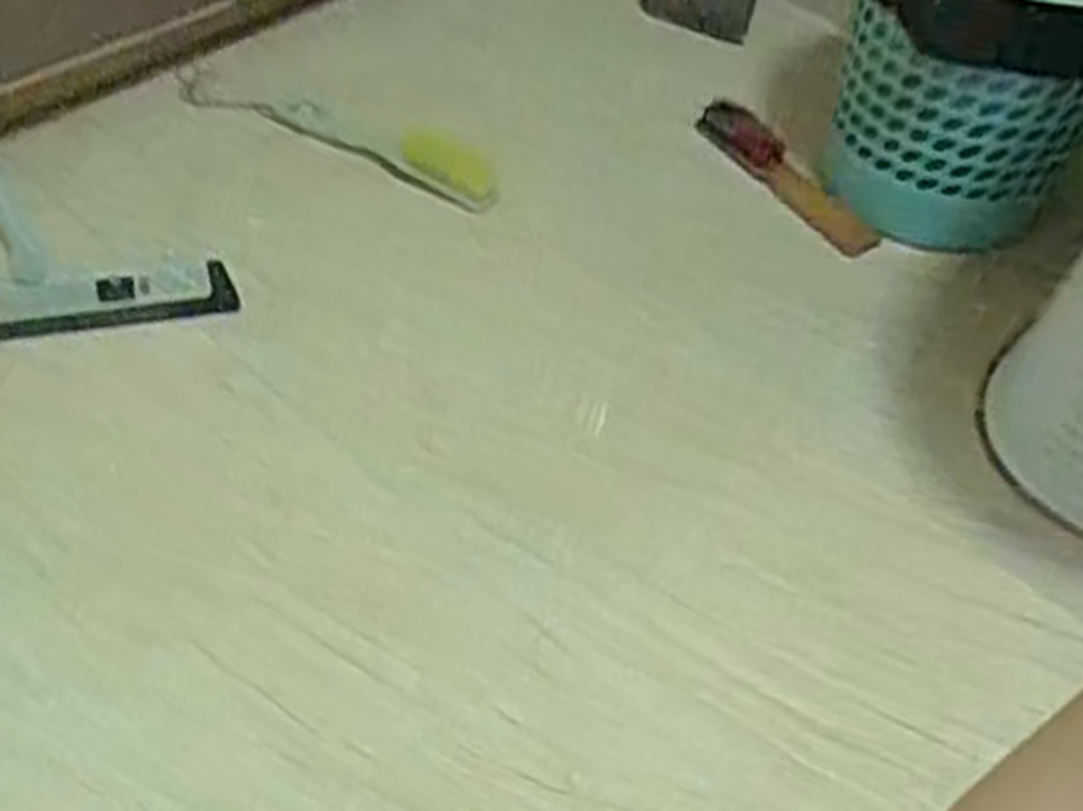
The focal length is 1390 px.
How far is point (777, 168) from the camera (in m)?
1.194
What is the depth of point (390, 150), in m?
1.217
